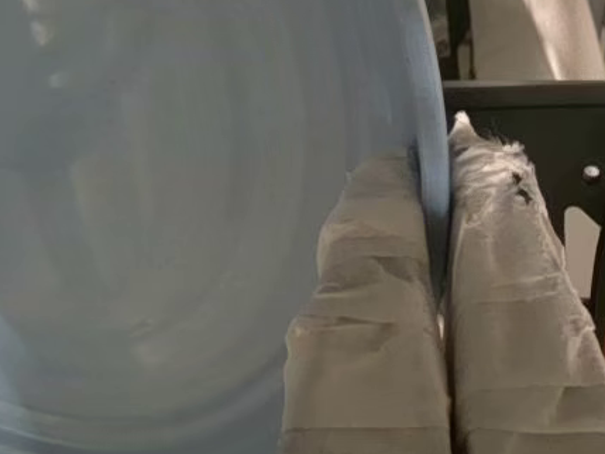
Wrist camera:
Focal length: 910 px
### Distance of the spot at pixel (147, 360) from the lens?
8.1in from the camera.

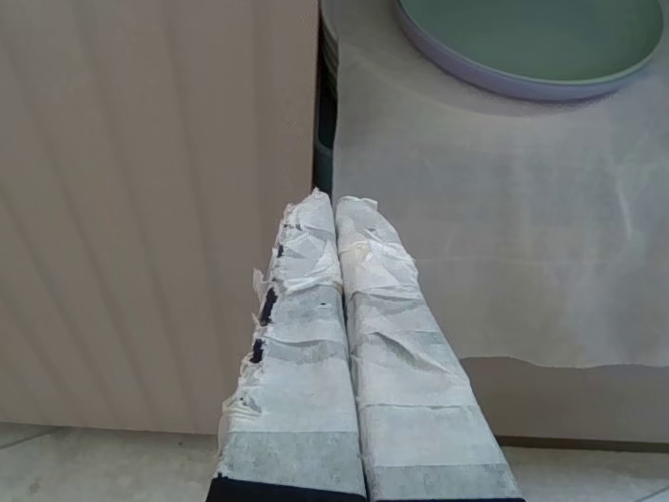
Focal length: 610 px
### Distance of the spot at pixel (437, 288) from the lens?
18.4in from the camera.

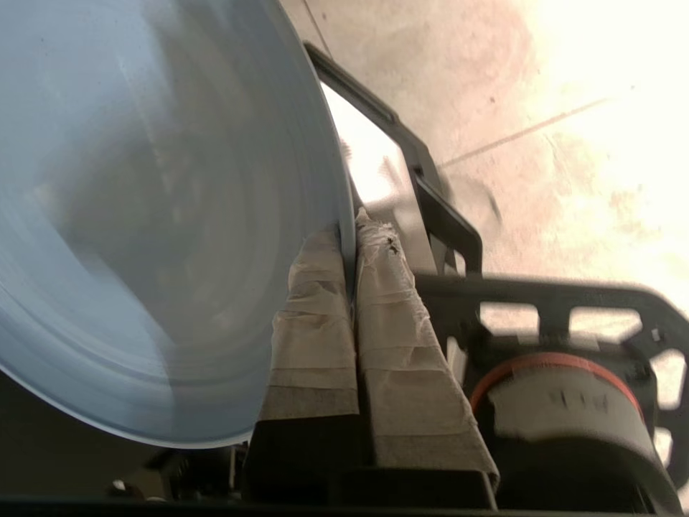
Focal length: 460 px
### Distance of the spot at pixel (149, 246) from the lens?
7.5in from the camera.

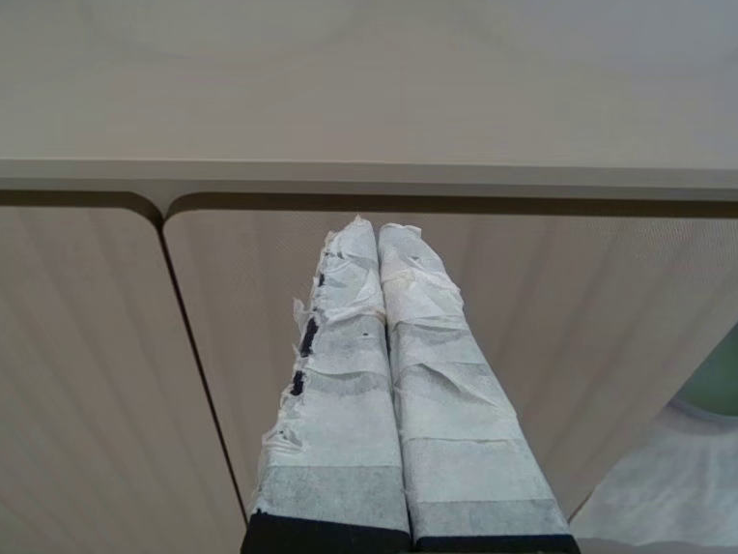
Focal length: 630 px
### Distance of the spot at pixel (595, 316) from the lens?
18.0in from the camera.

